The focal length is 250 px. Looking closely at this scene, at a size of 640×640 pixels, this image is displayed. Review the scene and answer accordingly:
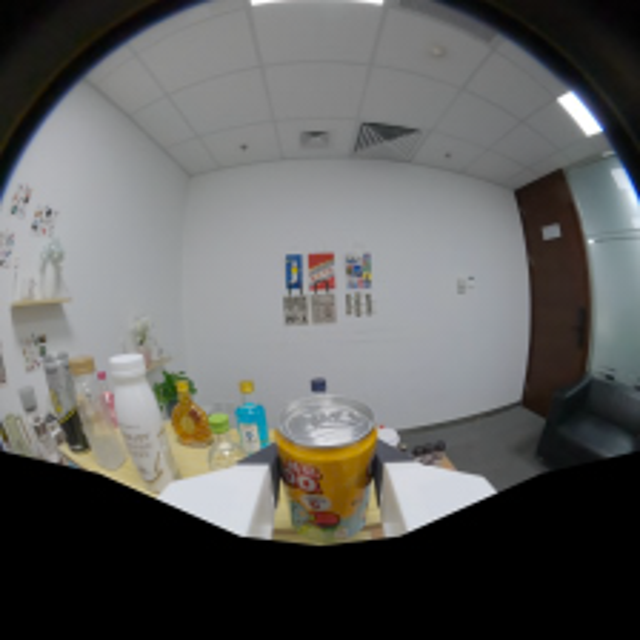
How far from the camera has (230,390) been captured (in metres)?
1.995

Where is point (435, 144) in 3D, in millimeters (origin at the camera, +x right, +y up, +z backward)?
(980, 1508, -1530)

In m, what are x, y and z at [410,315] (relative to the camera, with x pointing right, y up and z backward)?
(0.749, 0.050, -1.994)

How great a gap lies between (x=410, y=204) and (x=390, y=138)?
632 mm

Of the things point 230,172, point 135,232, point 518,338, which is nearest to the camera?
point 135,232

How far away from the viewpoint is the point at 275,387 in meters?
2.002

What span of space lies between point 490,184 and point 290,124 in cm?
216.9

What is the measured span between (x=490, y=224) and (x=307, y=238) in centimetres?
186.7

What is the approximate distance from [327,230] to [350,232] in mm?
188

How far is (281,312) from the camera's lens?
1970mm

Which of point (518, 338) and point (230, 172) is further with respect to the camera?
point (518, 338)

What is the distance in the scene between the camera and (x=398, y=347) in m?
2.006

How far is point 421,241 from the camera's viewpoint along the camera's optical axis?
6.432ft

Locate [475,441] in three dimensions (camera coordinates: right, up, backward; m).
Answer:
(1.385, -1.068, -1.710)

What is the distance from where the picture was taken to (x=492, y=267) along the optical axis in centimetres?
198.6

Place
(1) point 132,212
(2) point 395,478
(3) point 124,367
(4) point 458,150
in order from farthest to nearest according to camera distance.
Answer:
1. (4) point 458,150
2. (1) point 132,212
3. (3) point 124,367
4. (2) point 395,478

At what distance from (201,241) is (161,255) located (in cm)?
42.0

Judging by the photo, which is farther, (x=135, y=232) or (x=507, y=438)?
(x=507, y=438)

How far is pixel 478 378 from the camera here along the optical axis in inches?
80.62

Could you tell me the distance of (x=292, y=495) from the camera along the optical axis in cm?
10.2

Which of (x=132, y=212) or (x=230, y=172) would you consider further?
(x=230, y=172)

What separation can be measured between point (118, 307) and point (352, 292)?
5.589ft

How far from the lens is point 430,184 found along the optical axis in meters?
1.931
